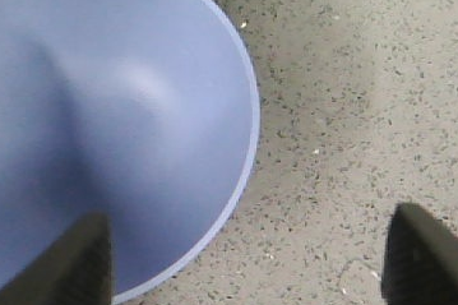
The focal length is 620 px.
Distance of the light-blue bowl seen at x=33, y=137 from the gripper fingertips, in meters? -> around 0.217 meters
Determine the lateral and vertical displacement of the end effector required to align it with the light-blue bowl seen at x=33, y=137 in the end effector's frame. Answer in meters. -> 0.106 meters to the left, 0.061 meters down
